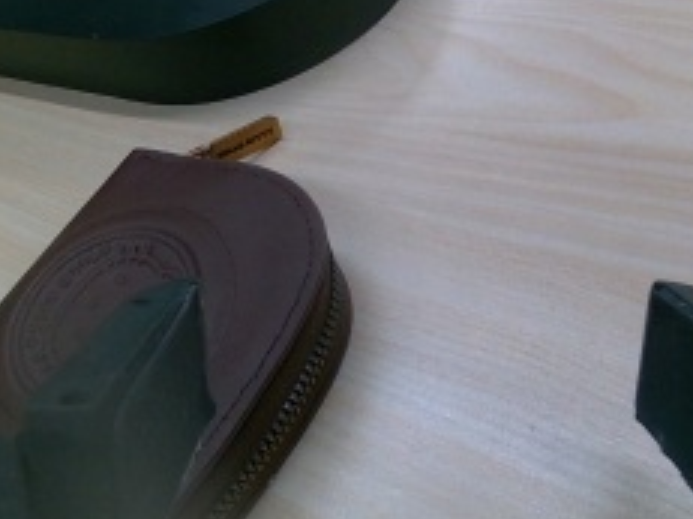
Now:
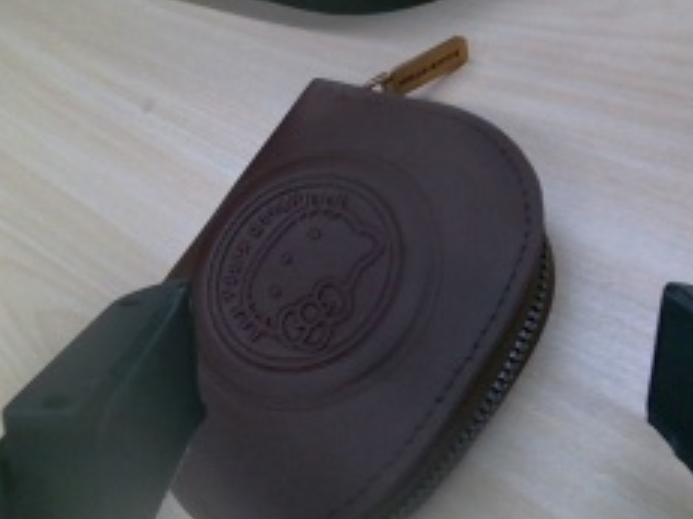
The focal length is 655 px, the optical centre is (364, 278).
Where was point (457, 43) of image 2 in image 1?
[270, 121]
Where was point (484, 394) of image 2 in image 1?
[275, 415]
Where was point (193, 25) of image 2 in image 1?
[35, 118]
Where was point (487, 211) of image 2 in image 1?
[277, 248]
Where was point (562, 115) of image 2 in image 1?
[360, 178]
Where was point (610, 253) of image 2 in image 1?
[400, 290]
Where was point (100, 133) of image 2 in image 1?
out of view
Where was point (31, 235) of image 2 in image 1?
out of view
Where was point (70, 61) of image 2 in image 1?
out of view
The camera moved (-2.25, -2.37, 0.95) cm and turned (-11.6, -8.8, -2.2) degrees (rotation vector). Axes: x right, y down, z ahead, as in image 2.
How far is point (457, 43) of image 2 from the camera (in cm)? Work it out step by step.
Match in image 1: (270, 121)
Lens distortion: small
With the camera's turn undone = (270, 121) rotated by (11.6, 8.8, 2.2) degrees = (378, -28)
Disparity in x = 378 − 457 = -79 px
Pixels from centre = 378 − 364 = 14 px
Depth = (focal length × move right − pixels from centre × move ahead) ÷ disparity = (655 × (-2.25) − 14 × 0.95) ÷ (-79) = (-1473.75 − 13.3) ÷ (-79) = -1487.05 ÷ (-79) = 18.8 cm
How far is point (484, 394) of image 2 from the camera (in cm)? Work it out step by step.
Match in image 1: (275, 415)
Lens distortion: small
With the camera's turn undone = (275, 415) rotated by (11.6, 8.8, 2.2) degrees = (375, 278)
Disparity in y = 278 − 394 = -116 px
Pixels from centre = 278 − 278 = 0 px
Depth = (focal length × move down − pixels from centre × move ahead) ÷ disparity = (655 × (-2.37) − 0 × 0.95) ÷ (-116) = (-1552.35 − 0) ÷ (-116) = -1552.35 ÷ (-116) = 13.4 cm
